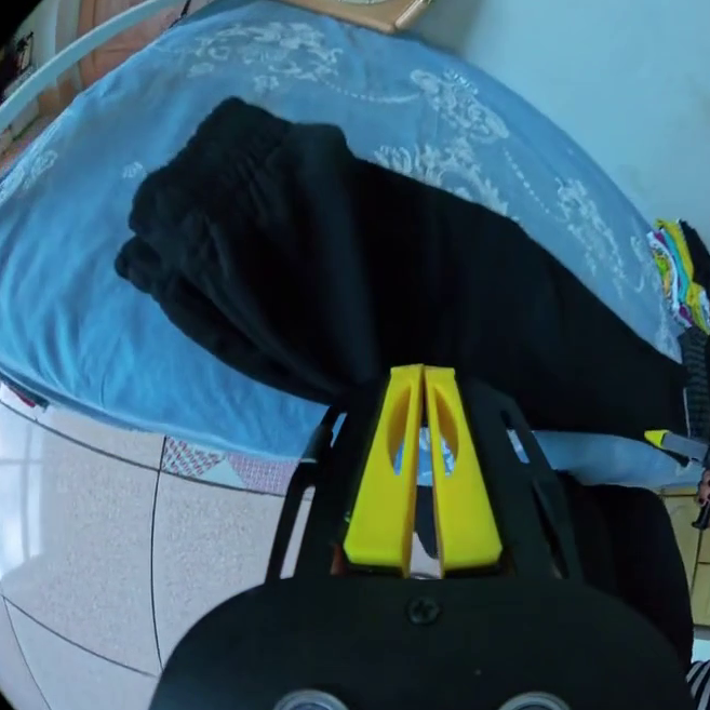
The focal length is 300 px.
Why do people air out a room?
Opening windows lets in fresh air and clears out moisture and smells.
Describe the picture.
A gripper with yellow fingertips is in front of a dark garment laid out on a bed, with pale floor tiles to the left and a pile of colourful fabric on the right.
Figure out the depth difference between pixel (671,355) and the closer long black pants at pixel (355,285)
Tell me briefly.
14.3 inches more distance.
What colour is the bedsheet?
Blue with whitish patterns.
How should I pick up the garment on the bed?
Pinch it gently by the waistband.
